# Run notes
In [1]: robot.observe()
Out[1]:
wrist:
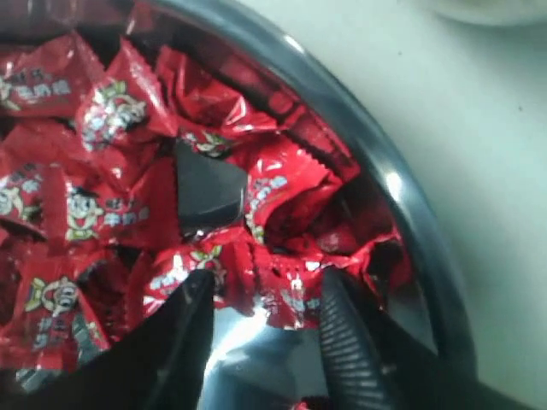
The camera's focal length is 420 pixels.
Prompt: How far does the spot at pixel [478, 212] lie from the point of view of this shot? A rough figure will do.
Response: Roughly 0.13m

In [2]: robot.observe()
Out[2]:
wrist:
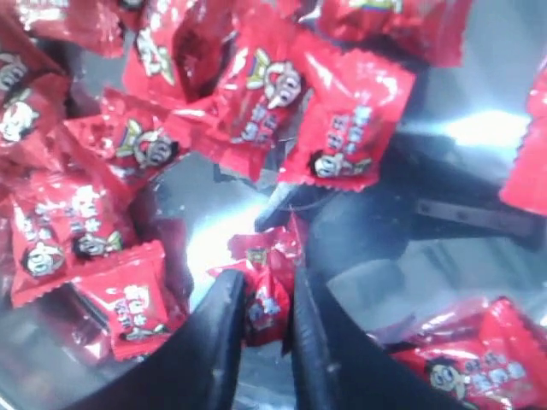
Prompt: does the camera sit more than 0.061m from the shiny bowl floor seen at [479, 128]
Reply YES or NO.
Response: YES

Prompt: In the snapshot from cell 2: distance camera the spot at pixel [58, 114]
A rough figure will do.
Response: Roughly 0.12m

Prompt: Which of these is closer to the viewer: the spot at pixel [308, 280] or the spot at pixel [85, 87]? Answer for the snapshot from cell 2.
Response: The spot at pixel [308, 280]

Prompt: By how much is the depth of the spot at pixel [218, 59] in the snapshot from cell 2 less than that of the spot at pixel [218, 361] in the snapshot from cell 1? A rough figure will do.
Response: 0.04m

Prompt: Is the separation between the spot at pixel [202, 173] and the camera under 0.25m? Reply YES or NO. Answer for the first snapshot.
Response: YES

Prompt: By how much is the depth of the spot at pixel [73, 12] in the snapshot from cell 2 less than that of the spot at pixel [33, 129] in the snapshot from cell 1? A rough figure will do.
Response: 0.02m

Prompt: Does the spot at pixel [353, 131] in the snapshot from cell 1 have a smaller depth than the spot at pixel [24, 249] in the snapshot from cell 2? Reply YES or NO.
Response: YES

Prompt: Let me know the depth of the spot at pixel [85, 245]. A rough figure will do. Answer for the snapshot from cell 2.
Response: Roughly 0.13m

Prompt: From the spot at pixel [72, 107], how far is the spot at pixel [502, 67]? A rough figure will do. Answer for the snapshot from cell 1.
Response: Roughly 0.13m

